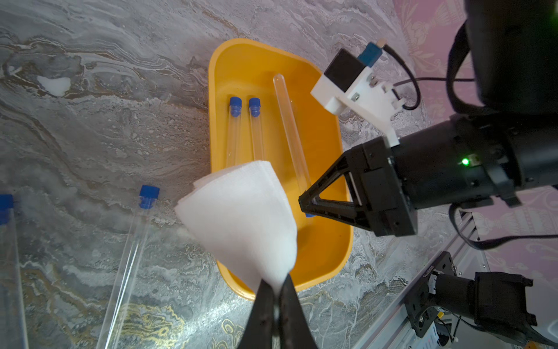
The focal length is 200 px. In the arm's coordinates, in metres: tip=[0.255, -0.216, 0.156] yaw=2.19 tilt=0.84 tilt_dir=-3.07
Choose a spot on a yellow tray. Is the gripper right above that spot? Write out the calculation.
Yellow tray: pixel (245, 64)
Going straight down, the gripper lands at: (211, 246)
Gap right in the picture ≈ 0.017 m
Gap up in the picture ≈ 0.196 m
Picture right, in the arm's axes = (cos(yaw), sin(yaw)) = (cos(2.19), sin(2.19)) = (-0.580, 0.814)
Picture up, in the arm's axes = (-sin(yaw), cos(yaw)) = (-0.814, -0.580)
Move = gap right × picture right + gap up × picture up = 0.017 × (-0.580, 0.814) + 0.196 × (-0.814, -0.580) = (-0.169, -0.100) m
Target = tip + move = (0.255, -0.216) + (-0.169, -0.100) = (0.086, -0.316) m
Length of the move = √((-0.169)² + (-0.100)²) = 0.196 m
Lined up (within 0.02 m)? 0.196 ≥ 0.02, so no
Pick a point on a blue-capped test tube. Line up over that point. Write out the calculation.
Blue-capped test tube: pixel (235, 103)
Going straight down, the gripper lands at: (211, 246)
Gap right in the picture ≈ 0.014 m
Gap up in the picture ≈ 0.159 m
Picture right, in the arm's axes = (cos(yaw), sin(yaw)) = (cos(2.19), sin(2.19)) = (-0.580, 0.814)
Picture up, in the arm's axes = (-sin(yaw), cos(yaw)) = (-0.814, -0.580)
Move = gap right × picture right + gap up × picture up = 0.014 × (-0.580, 0.814) + 0.159 × (-0.814, -0.580) = (-0.138, -0.081) m
Target = tip + move = (0.255, -0.216) + (-0.138, -0.081) = (0.117, -0.297) m
Length of the move = √((-0.138)² + (-0.081)²) = 0.160 m
Already lined up (within 0.02 m)? 0.160 ≥ 0.02, so no
